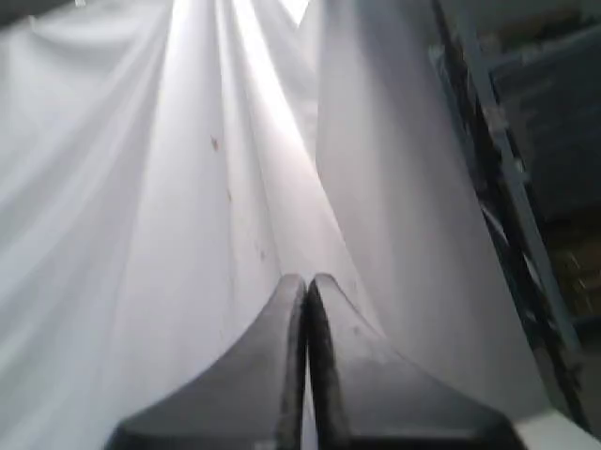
- Along the viewing direction, how far away is the surface at 275,142? Tell me briefly.
- Looks like 33.6 in.
- Check whether the distance from the camera to the surface at 394,215 exceeds 20 in.
- Yes
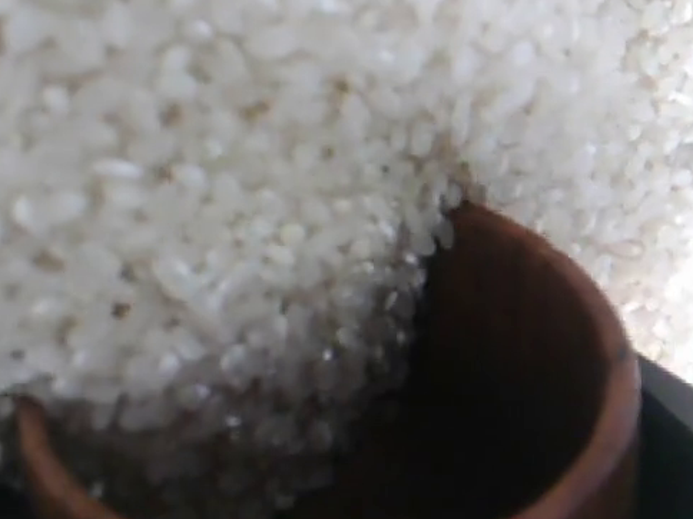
- Along the viewing direction, how far away is the surface at 340,142? Tell me briefly.
- Looks like 3.6 in.
- Check whether the distance from the camera to the surface at 129,386 exceeds 1 in.
- Yes
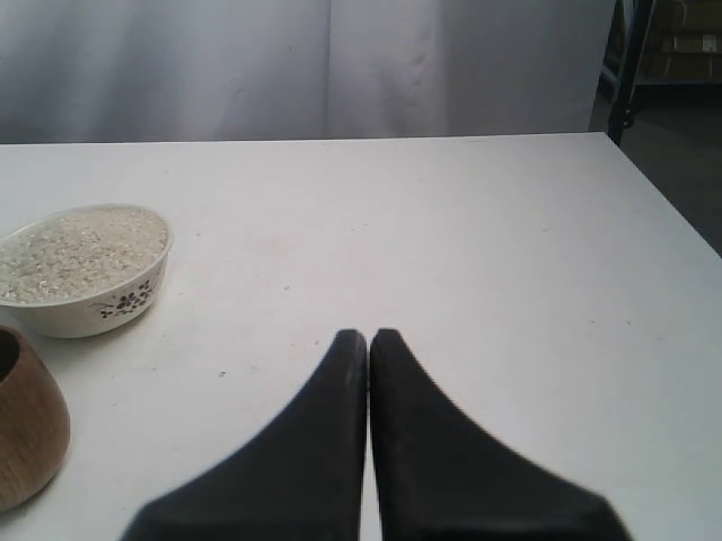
- Along the viewing direction, how far away is the surface at 82,272? Tell me briefly.
- Looks like 14.8 in.
- Check whether the distance from the camera to the surface at 121,448 exceeds 8.5 in.
- Yes
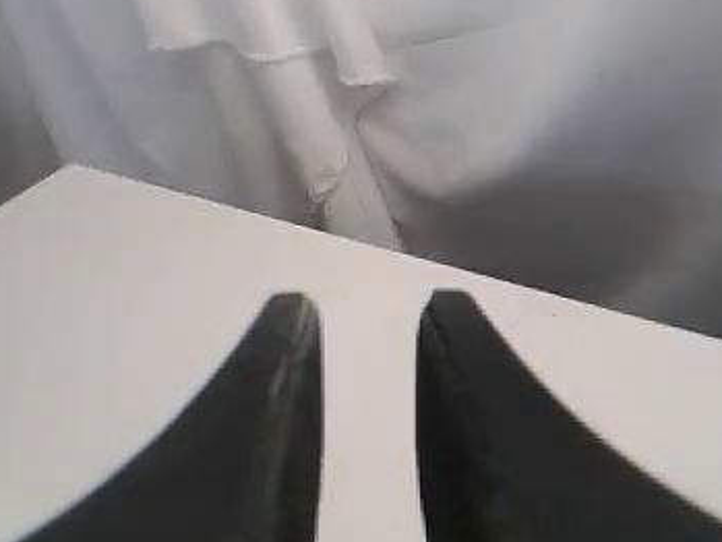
- Along the viewing direction, how far away is the surface at 609,365? Tell me briefly.
- Looks like 22.3 in.
- Check whether the distance from the camera to the surface at 85,387 exceeds 10 in.
- Yes
